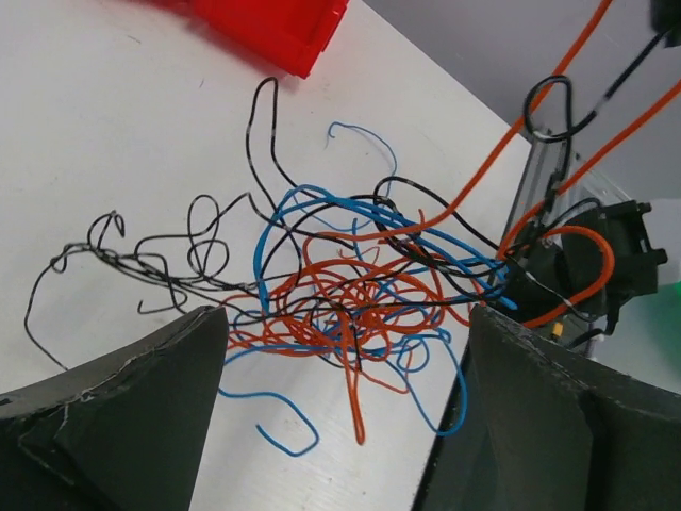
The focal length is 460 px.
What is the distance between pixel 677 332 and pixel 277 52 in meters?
0.63

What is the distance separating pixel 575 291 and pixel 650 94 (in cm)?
35.0

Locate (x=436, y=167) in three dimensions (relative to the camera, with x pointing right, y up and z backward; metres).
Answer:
(0.112, 0.101, -0.533)

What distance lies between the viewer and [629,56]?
57.0cm

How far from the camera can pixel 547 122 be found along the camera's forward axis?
68.8cm

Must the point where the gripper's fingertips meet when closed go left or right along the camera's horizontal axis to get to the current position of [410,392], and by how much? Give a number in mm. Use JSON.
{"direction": "right", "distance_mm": 59}

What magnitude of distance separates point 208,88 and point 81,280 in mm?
213

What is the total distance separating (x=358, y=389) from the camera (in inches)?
14.79

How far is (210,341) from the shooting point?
0.13 m

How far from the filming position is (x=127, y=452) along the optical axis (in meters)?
0.08

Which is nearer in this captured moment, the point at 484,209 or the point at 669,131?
the point at 484,209

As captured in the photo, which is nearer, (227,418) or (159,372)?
(159,372)

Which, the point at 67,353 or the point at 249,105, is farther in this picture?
the point at 249,105

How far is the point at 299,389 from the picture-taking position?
1.162 ft

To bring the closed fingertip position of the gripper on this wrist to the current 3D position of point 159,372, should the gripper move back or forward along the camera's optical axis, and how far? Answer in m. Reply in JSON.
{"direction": "back", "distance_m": 0.051}

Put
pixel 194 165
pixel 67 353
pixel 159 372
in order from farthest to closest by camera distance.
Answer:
pixel 194 165 → pixel 67 353 → pixel 159 372

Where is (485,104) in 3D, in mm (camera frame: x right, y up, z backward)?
(221, 228, -692)

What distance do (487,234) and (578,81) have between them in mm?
283

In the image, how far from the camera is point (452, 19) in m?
0.62

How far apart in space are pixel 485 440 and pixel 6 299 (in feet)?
1.29

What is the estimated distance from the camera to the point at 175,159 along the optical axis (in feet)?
1.27

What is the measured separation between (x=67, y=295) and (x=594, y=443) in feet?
1.08

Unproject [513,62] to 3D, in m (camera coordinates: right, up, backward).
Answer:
(0.241, 0.269, -0.633)

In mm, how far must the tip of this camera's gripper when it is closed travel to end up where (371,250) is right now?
294

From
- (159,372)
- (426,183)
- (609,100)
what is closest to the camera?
(159,372)

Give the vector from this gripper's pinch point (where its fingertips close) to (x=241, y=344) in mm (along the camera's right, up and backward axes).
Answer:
(-74, -44, -185)

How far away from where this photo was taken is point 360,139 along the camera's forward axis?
1.615 feet
